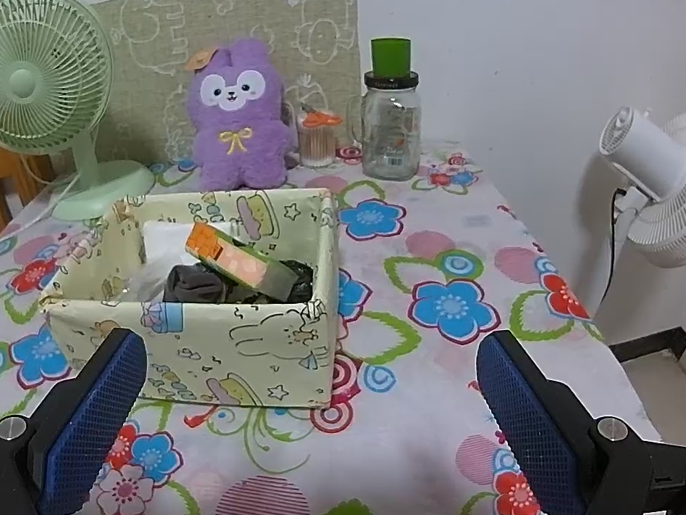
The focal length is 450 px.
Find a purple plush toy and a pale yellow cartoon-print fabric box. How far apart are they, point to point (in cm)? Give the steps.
Purple plush toy: pixel (235, 93), depth ≈ 59.4 cm
Pale yellow cartoon-print fabric box: pixel (231, 355), depth ≈ 26.2 cm
Difference in the image plane ≈ 25.7 cm
Depth difference = 59.4 - 26.2 = 33.2 cm
Total distance = sqrt(difference in the image plane^2 + depth difference^2) = sqrt(25.7^2 + 33.2^2) = 42.0 cm
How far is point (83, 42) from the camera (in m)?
0.451
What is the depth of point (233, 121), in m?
0.586
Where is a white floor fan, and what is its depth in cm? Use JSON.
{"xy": [685, 171], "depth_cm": 53.3}
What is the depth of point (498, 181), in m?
0.769
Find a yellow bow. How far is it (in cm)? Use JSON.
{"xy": [231, 138], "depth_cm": 58.5}
